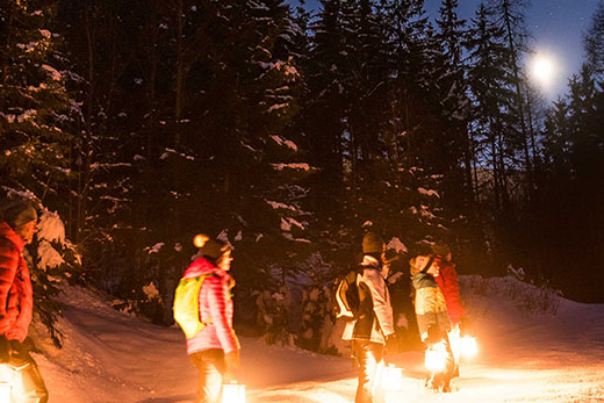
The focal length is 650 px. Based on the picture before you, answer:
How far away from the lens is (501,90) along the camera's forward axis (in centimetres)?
4407

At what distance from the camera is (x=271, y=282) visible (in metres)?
19.6

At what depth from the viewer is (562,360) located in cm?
1336

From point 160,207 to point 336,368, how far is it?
286 inches

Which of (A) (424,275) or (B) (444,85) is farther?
(B) (444,85)

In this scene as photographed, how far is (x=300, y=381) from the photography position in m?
13.4

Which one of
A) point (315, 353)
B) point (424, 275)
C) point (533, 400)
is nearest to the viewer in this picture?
point (533, 400)

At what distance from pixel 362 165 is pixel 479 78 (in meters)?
19.7

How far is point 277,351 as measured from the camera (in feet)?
58.2

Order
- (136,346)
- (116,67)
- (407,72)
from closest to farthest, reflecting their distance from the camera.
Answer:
(136,346)
(116,67)
(407,72)

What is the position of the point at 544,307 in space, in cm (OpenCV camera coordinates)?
(939, 406, 2705)

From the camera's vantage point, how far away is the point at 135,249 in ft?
66.8

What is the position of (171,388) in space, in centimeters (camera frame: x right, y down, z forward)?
(-240, 335, 1190)

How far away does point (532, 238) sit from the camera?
40195 millimetres

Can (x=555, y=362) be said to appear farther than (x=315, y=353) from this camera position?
No

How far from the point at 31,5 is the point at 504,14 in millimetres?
39016

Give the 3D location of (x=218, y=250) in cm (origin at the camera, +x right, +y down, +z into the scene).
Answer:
(-91, 51, 700)

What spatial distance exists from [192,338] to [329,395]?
3.36m

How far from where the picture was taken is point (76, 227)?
64.1ft

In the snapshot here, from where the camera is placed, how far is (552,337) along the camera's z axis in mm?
19408

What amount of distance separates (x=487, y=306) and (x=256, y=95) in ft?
45.4

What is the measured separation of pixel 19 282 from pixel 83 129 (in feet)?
57.3

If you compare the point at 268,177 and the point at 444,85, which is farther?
the point at 444,85
